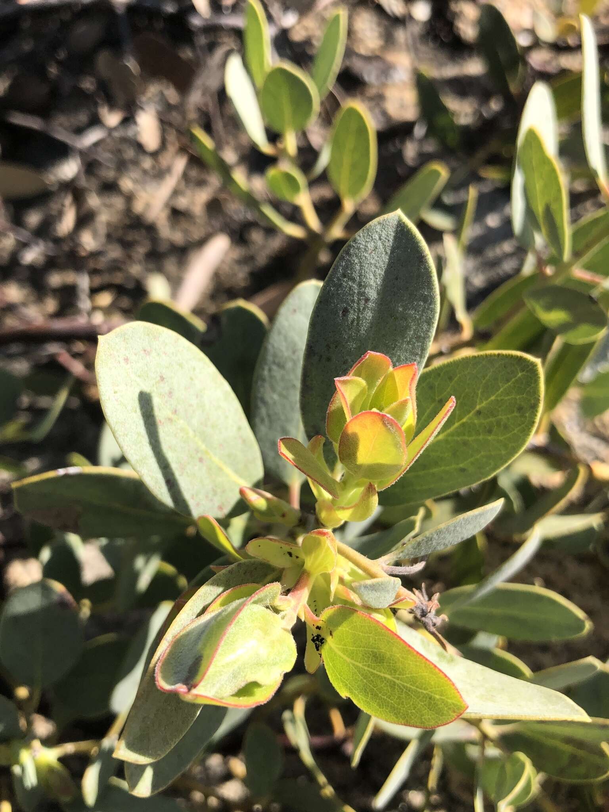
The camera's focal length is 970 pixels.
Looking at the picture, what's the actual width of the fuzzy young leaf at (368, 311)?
Around 0.7 inches
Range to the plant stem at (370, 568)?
Around 5.5 inches
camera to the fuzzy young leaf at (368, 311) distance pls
Around 5.8 inches
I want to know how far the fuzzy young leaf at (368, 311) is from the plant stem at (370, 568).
Around 1.5 inches
